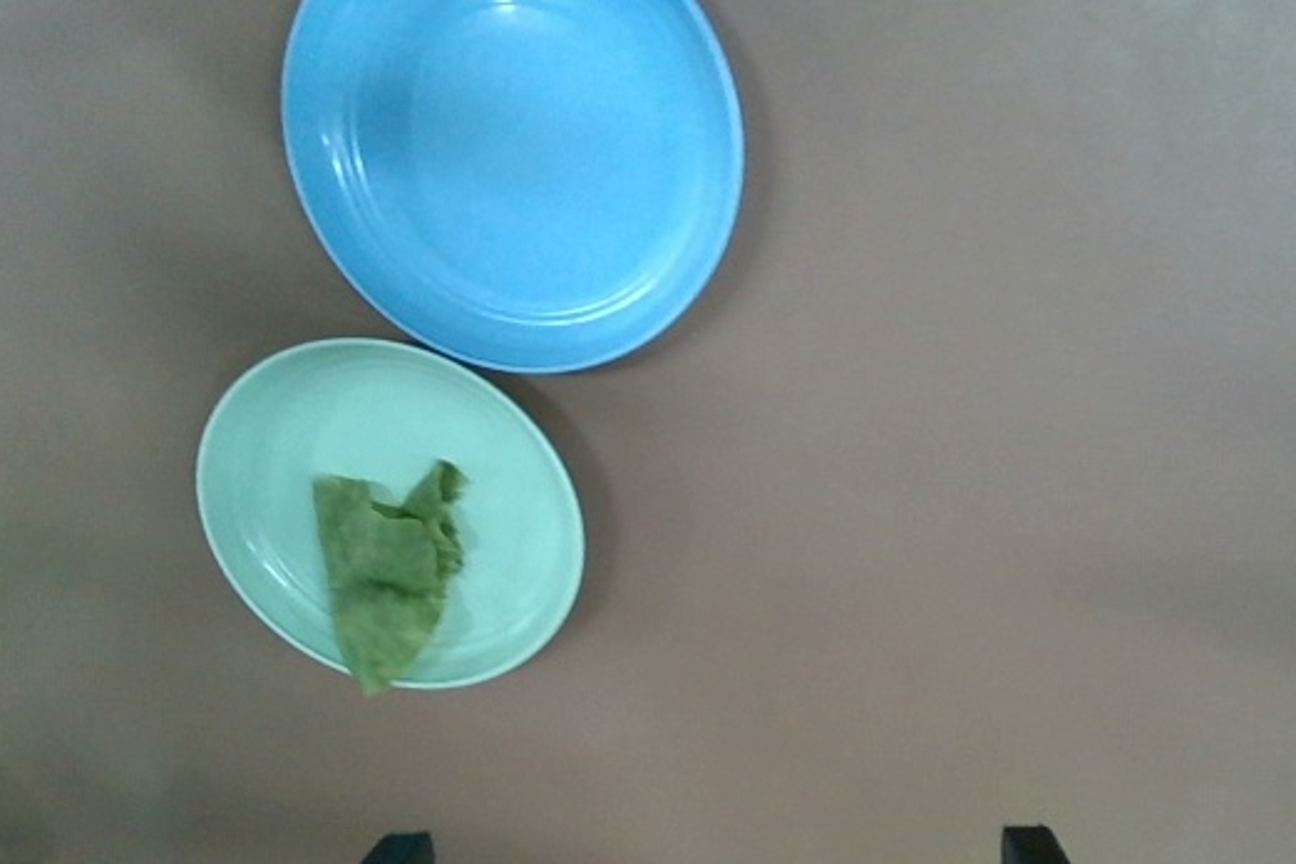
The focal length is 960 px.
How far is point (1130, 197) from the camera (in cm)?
43.0
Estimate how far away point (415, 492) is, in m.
0.500
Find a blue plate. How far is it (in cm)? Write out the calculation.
Pixel: (512, 115)
Opposite edges: (286, 132), (741, 132)
Apparent size = 741 - 286 = 455 px
Physical size: about 19.7 cm
Distance = focal length * physical size / apparent size = 960 * 19.7 / 455 = 41.6 cm
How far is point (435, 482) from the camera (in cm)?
49.2
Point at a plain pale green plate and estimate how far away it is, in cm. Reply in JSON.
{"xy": [351, 408], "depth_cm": 48.6}
